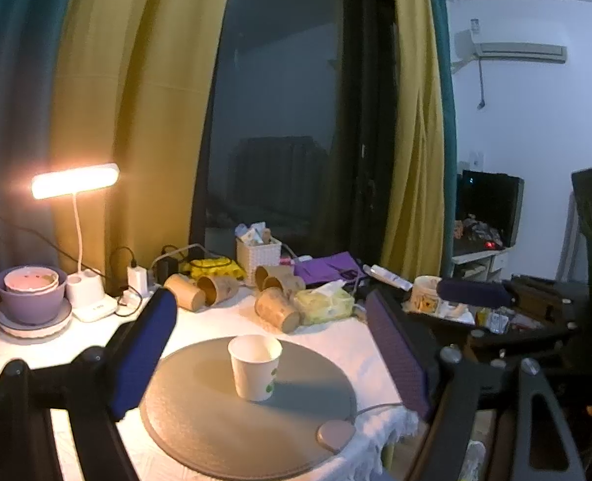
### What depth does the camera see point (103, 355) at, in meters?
0.071 m

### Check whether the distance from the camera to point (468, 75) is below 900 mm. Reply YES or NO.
NO

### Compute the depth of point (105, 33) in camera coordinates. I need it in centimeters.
39.2 cm

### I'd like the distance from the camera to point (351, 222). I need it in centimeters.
139.5 cm

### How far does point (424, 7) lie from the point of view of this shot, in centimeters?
111.5 cm

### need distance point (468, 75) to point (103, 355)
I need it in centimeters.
276.2 cm

